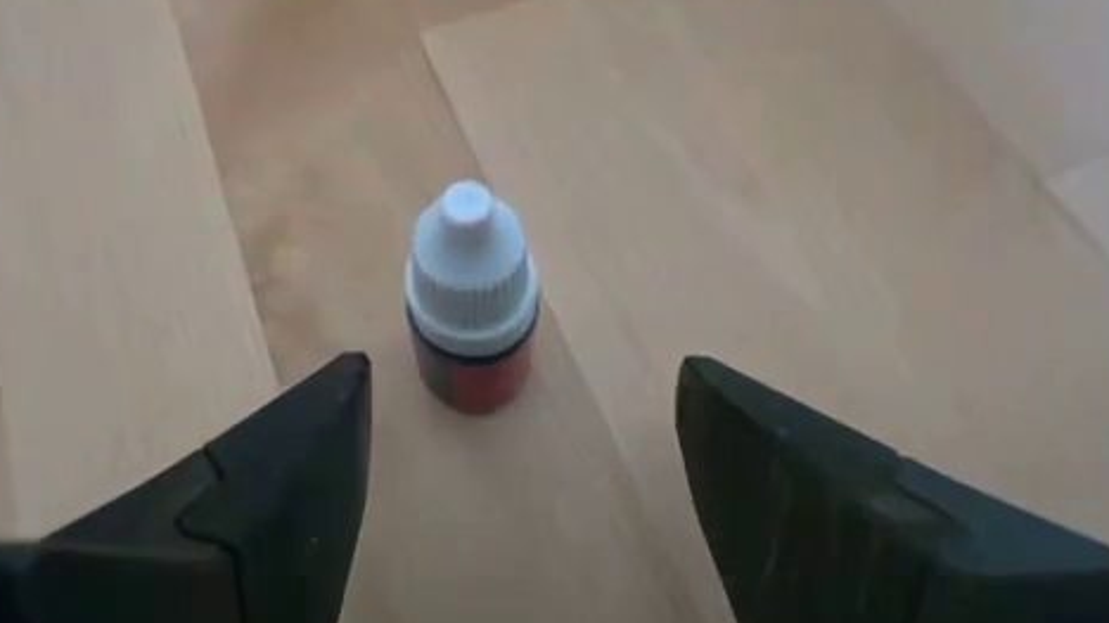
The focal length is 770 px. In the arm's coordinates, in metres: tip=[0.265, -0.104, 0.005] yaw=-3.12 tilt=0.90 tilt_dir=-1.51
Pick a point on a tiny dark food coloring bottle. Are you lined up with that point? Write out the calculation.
Tiny dark food coloring bottle: pixel (470, 271)
Where the gripper would land if lowered straight down: (527, 442)
Error right in the image ≈ -0.007 m
Error up in the image ≈ 0.009 m
Image right, in the arm's axes = (cos(yaw), sin(yaw)) = (cos(-3.12), sin(-3.12)) = (-1.000, -0.022)
Image up, in the arm's axes = (-sin(yaw), cos(yaw)) = (0.022, -1.000)
Move = error right × image right + error up × image up = -0.007 × (-1.000, -0.022) + 0.009 × (0.022, -1.000) = (0.007, -0.009) m
Goal = tip + move = (0.265, -0.104) + (0.007, -0.009) = (0.272, -0.113) m
Length of the move = √(0.007² + (-0.009)²) = 0.011 m
Lined up (within 0.02 m)? 0.011 < 0.02, so yes
